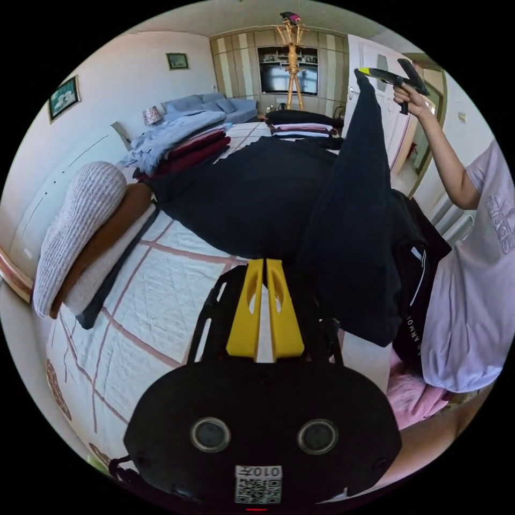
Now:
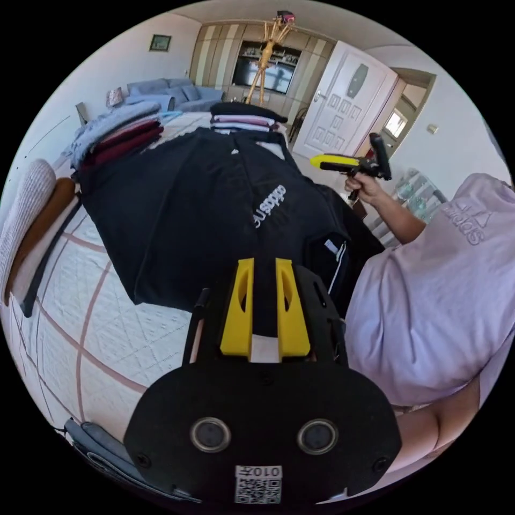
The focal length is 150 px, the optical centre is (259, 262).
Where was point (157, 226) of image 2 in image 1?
[277, 235]
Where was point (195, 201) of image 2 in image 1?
[305, 210]
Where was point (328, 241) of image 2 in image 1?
[413, 248]
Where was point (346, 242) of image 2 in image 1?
[424, 247]
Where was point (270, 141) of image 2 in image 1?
[336, 147]
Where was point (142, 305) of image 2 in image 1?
hidden
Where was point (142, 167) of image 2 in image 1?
[227, 175]
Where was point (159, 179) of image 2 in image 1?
[255, 187]
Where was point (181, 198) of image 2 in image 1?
[290, 207]
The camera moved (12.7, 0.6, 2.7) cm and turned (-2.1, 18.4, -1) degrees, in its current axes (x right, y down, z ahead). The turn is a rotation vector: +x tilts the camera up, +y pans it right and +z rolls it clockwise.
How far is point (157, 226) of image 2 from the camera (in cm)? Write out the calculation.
Same point in image 1: (277, 235)
Lens distortion: too large to triangulate
Depth ≈ 22.4 cm
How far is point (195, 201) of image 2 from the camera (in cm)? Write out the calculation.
Same point in image 1: (305, 210)
Lens distortion: too large to triangulate
Depth ≈ 26.8 cm
